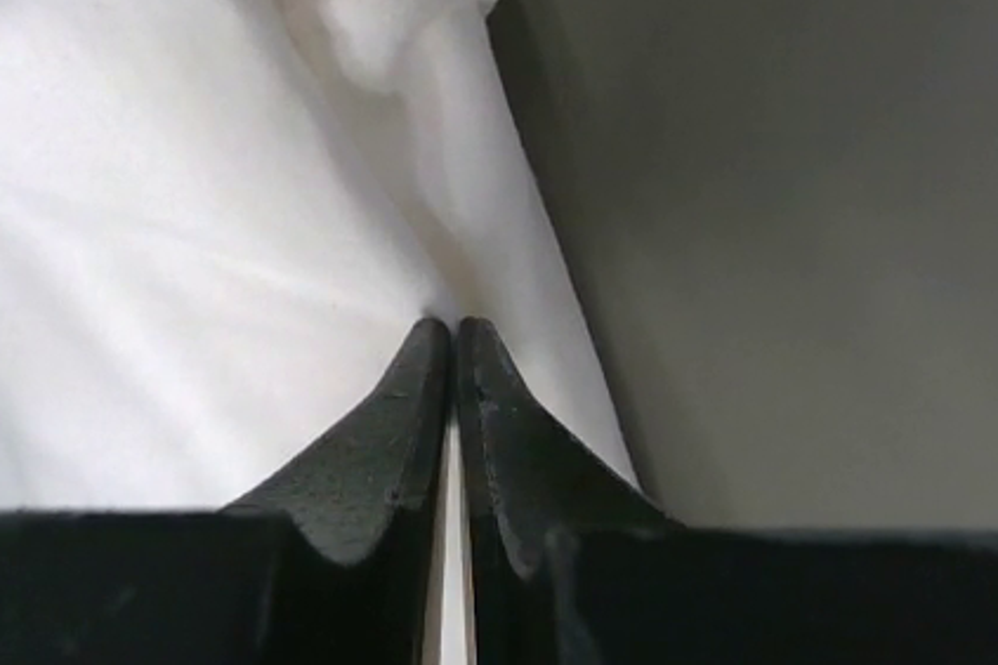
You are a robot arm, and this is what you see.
[request] what sideways move puts the gripper in line with the white cloth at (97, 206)?
[reply] 6.4 cm left or so.
[request] fingertips to the white cloth, forward component along the gripper's axis only?
[reply] 2.7 cm ahead.
